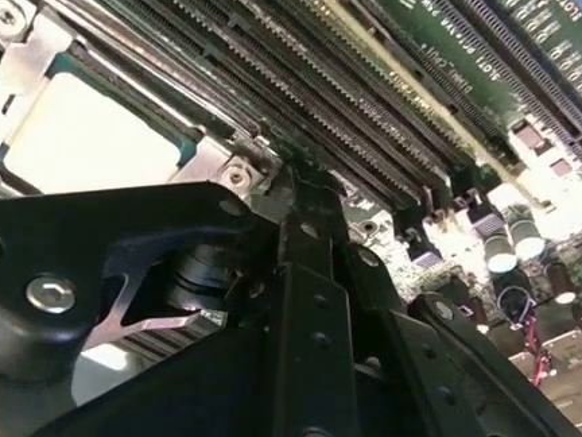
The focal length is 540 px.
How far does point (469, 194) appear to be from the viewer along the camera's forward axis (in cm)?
14.2

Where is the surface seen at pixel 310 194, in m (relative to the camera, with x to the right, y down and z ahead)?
(0.005, -0.006, 0.139)

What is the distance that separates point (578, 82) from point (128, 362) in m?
0.20

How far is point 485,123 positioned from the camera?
0.14m

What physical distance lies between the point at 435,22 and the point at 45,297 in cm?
10.2

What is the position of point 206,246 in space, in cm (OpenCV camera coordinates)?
(-1.7, 0.5, 10.6)

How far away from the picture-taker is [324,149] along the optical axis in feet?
0.48

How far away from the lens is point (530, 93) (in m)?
0.13

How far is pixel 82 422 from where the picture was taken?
5.9 centimetres

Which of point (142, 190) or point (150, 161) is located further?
point (150, 161)

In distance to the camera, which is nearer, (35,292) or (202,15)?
(35,292)

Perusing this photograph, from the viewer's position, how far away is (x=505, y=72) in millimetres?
124

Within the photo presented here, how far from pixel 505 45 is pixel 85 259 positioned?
9.7 centimetres

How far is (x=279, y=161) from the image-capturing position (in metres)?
0.15

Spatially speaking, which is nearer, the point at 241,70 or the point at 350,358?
the point at 350,358

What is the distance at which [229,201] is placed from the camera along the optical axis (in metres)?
0.12

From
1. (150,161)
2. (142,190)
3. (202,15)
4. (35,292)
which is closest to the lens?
(35,292)

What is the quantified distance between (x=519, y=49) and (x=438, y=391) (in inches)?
3.04

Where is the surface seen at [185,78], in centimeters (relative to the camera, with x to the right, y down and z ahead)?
(-2.7, -3.6, 13.5)

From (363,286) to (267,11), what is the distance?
0.07 m

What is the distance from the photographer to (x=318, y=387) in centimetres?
7.2

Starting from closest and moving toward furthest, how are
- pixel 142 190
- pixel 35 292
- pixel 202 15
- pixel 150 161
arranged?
pixel 35 292 < pixel 142 190 < pixel 202 15 < pixel 150 161

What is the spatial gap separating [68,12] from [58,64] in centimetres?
1.3
